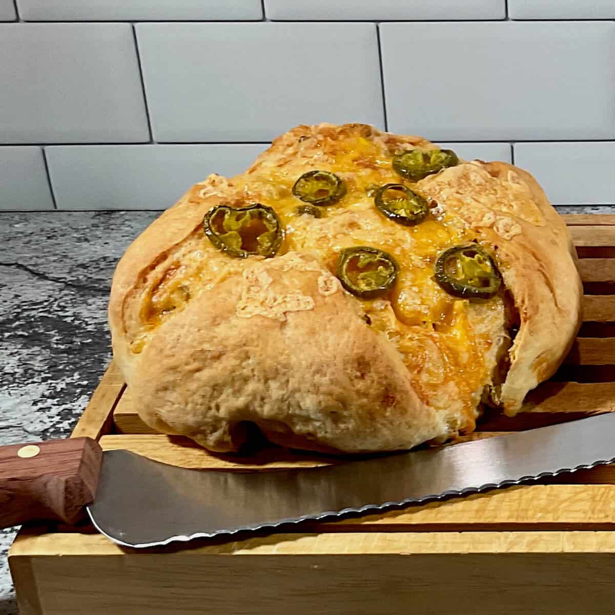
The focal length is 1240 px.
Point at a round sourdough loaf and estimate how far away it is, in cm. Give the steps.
Position in the image: (334, 334)
Opposite edges: (113, 326), (574, 271)
Apparent size = √((574 − 113)² + (326 − 271)²) = 464 px
Physical size ≈ 19.0 cm
Distance from the camera = focal length × physical size / apparent size = 1240 × 19.0 / 464 = 50.8 cm
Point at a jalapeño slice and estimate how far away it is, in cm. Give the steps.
Position in the image: (244, 230)
Opposite edges: (203, 224), (283, 236)
Apparent size = √((283 − 203)² + (236 − 224)²) = 81 px
Physical size ≈ 3.4 cm
Distance from the camera = focal length × physical size / apparent size = 1240 × 3.4 / 81 = 52.0 cm
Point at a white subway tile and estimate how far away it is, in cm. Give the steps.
Position in the image: (256, 77)
Opposite edges: (145, 81), (378, 74)
Apparent size = √((378 − 145)² + (81 − 74)²) = 233 px
Physical size ≈ 15.3 cm
Distance from the camera = focal length × physical size / apparent size = 1240 × 15.3 / 233 = 81.4 cm
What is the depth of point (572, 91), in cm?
79.2
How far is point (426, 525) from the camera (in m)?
0.47
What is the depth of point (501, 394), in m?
0.51
